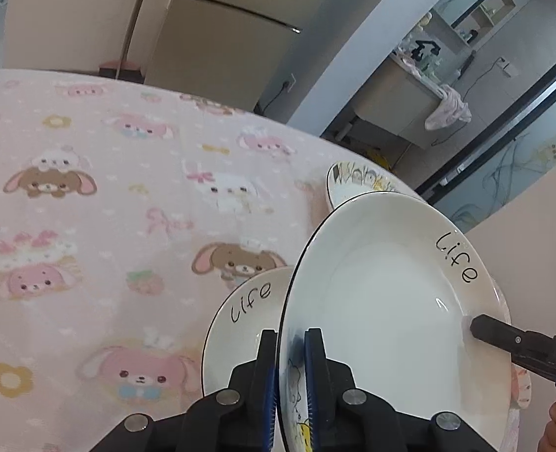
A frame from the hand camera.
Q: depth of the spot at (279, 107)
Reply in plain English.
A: Along the camera's viewing axis, the spot at (279, 107) is 1.628 m out.
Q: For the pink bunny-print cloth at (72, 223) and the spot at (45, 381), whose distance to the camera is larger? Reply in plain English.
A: Looking at the pink bunny-print cloth at (72, 223) and the spot at (45, 381), the one further back is the pink bunny-print cloth at (72, 223).
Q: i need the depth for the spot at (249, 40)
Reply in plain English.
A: The z-distance from the camera to the spot at (249, 40) is 1.015 m.
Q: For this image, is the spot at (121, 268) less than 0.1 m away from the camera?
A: No
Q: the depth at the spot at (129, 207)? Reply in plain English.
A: The distance between the lens and the spot at (129, 207) is 0.250 m.
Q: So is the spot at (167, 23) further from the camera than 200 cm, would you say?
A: No
